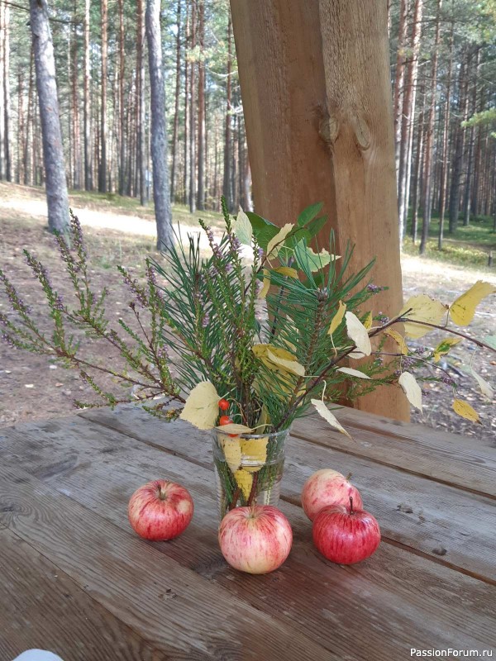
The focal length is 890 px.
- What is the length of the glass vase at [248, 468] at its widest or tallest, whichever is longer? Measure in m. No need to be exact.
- About 0.11 m.
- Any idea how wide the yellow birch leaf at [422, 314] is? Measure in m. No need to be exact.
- About 0.04 m.
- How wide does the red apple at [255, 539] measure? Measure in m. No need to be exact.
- About 0.07 m.
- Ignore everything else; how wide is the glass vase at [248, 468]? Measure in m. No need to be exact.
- About 0.08 m.
